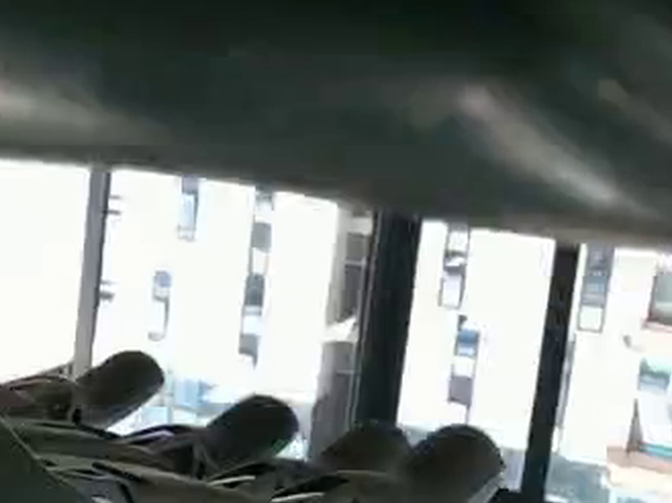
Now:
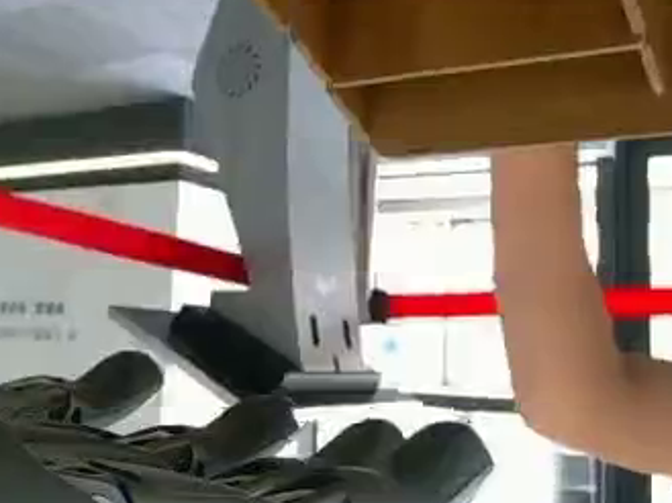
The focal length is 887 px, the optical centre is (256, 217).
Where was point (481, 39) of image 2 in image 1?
out of view
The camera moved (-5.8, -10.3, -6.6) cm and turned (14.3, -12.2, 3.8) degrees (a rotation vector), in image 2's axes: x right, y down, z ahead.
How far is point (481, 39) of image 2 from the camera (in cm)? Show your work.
In image 1: out of view, so can't triangulate
Estimated depth ≈ 26.8 cm
